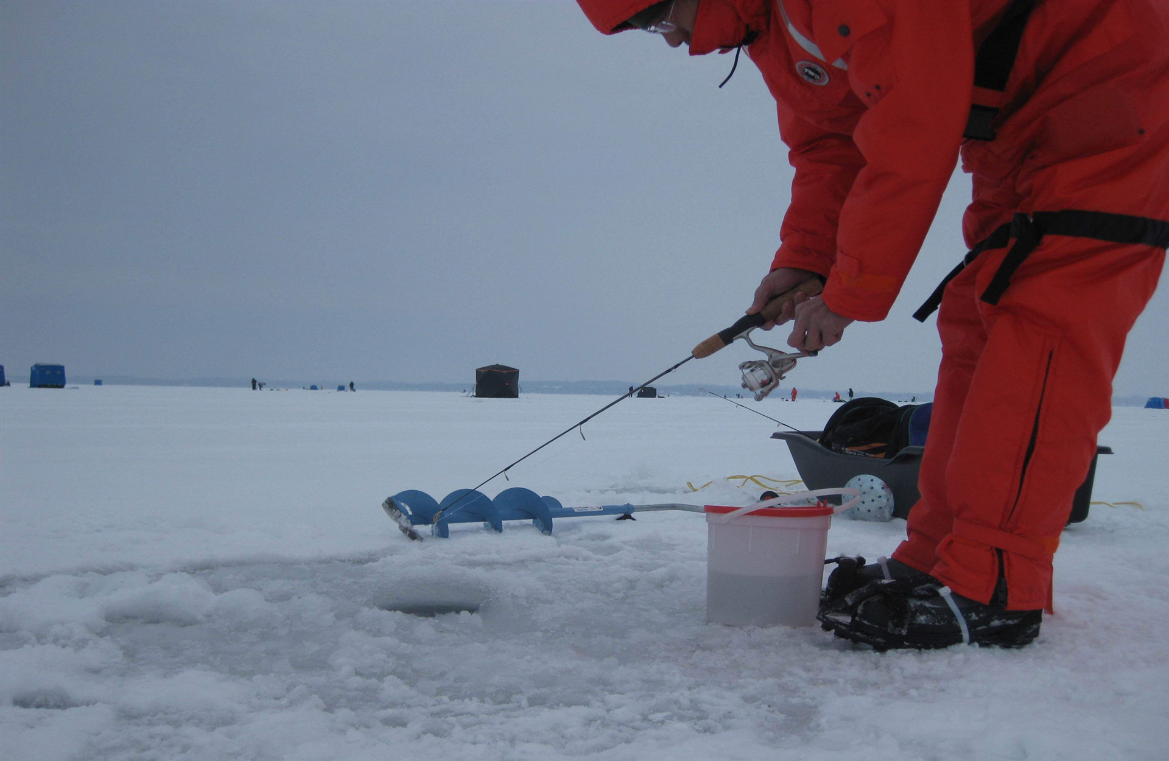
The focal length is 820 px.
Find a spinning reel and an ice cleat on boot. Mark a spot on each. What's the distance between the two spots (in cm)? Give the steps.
Spinning reel: at (767, 368), depth ≈ 126.4 cm
Ice cleat on boot: at (926, 618), depth ≈ 104.1 cm
Difference across the image ≈ 35.6 cm
Depth difference = 126.4 − 104.1 = 22.3 cm
Straight-line distance = √(difference across the image² + depth difference²) = √(35.6² + 22.3²) = 42.0 cm
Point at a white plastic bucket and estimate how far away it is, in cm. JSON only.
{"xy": [768, 560], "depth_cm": 114.7}
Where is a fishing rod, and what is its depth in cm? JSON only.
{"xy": [706, 347], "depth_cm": 137.6}
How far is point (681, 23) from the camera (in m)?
1.205
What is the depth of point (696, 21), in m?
1.195
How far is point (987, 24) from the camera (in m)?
1.081
